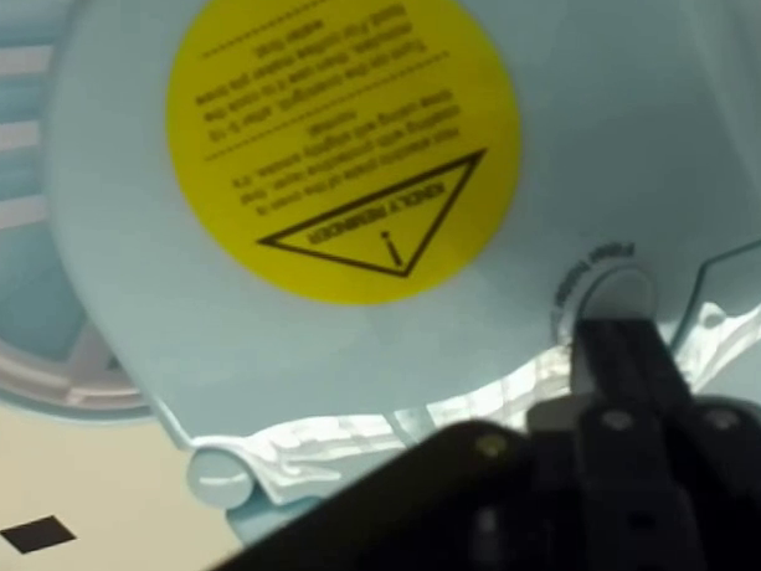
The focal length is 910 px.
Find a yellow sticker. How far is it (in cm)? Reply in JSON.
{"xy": [342, 98], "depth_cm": 16.2}
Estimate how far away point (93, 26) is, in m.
0.163
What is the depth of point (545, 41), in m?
0.154
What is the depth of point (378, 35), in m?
0.156
